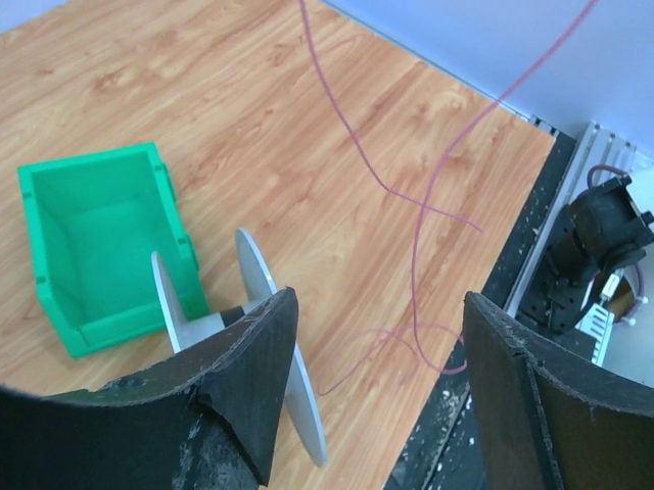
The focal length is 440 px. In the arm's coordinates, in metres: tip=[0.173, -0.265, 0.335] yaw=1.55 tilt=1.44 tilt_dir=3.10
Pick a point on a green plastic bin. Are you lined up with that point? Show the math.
Green plastic bin: pixel (99, 198)
Spot straight below the gripper: (314, 440)
Offset right in the picture ≈ -0.252 m
Offset up in the picture ≈ 0.226 m
Picture right, in the arm's axes = (cos(yaw), sin(yaw)) = (cos(1.55), sin(1.55)) = (0.021, 1.000)
Picture up, in the arm's axes = (-sin(yaw), cos(yaw)) = (-1.000, 0.021)
Move = offset right * picture right + offset up * picture up = -0.252 * (0.021, 1.000) + 0.226 * (-1.000, 0.021) = (-0.231, -0.247) m
Goal = tip + move = (0.173, -0.265) + (-0.231, -0.247) = (-0.058, -0.512) m
Distance to move = sqrt((-0.231)^2 + (-0.247)^2) = 0.338 m
Lined up (within 0.02 m)? 0.338 >= 0.02, so no
